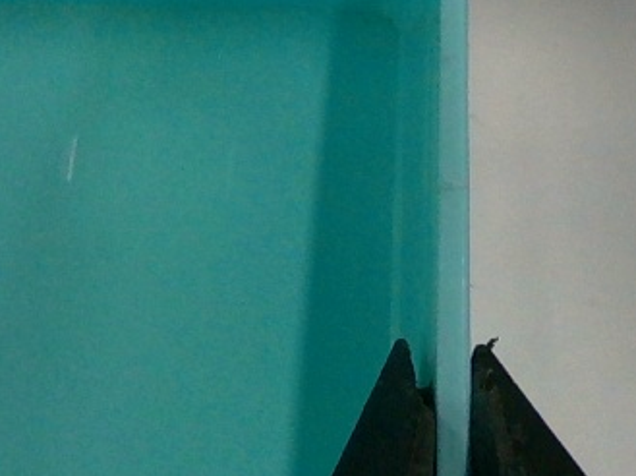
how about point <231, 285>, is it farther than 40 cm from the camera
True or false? false
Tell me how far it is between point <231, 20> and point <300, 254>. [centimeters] It's about 7.4 cm.
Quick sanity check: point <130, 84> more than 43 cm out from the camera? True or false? false
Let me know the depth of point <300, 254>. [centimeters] Roughly 20.1 cm.
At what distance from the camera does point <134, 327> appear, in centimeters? It's 19.9 cm away.
